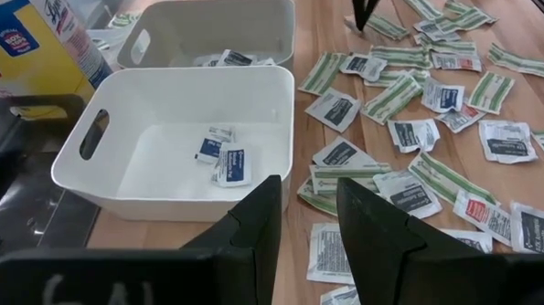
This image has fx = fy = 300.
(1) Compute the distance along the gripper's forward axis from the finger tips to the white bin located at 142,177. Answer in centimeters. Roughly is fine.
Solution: ~19 centimeters
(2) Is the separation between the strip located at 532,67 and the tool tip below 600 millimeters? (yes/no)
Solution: yes
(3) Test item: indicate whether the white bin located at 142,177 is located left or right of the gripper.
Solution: left
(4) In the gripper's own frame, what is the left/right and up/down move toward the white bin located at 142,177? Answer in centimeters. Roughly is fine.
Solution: left: 17 centimeters, down: 9 centimeters
